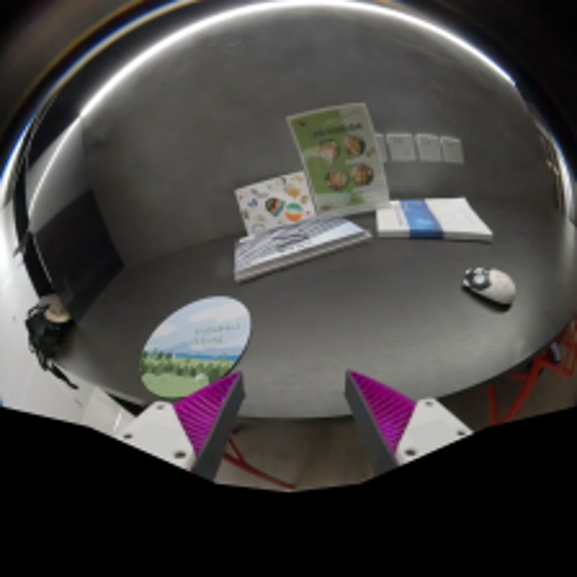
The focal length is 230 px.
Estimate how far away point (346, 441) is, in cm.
94.7
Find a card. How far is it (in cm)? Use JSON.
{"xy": [274, 199], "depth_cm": 62.9}
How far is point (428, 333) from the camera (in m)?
0.236
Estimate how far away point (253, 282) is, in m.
0.450
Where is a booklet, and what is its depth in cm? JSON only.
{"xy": [297, 245], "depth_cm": 50.3}
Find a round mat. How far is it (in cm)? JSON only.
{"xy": [197, 343], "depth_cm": 32.8}
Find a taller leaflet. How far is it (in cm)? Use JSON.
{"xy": [338, 158], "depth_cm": 51.2}
